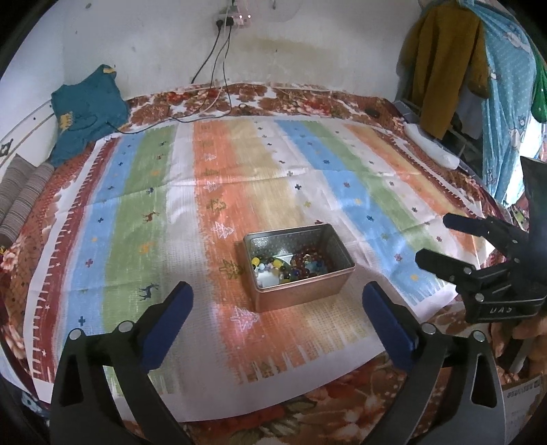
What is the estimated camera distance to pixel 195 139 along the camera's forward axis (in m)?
0.594

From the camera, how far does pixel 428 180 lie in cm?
67.7

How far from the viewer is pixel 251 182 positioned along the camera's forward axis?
18.92 inches

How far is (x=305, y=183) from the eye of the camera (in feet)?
1.645

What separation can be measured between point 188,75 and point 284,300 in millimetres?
1141

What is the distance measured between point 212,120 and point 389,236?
2.352ft

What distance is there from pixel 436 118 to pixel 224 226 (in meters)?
1.239

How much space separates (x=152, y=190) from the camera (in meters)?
0.413

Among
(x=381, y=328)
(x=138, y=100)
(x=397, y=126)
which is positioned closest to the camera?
(x=381, y=328)

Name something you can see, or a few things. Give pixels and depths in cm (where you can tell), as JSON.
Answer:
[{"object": "teal garment", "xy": [85, 109]}, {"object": "striped cloth", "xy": [218, 191], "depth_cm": 44.6}, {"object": "white roll", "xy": [430, 145], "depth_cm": 85.3}, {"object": "floral bedspread", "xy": [317, 99], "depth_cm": 97.4}, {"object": "rectangular metal tin", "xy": [301, 287], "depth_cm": 25.9}]

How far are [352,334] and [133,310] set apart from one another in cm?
32.3

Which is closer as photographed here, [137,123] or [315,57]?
[137,123]

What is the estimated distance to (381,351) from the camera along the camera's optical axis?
0.231 meters

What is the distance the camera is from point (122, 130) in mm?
620

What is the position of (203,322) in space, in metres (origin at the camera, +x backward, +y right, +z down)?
(-0.250, -0.100, 0.130)

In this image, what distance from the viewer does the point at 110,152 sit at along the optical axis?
0.509m

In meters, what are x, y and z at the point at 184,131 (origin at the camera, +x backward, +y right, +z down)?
(-0.619, -0.317, -0.321)

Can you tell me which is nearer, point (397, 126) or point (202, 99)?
point (202, 99)
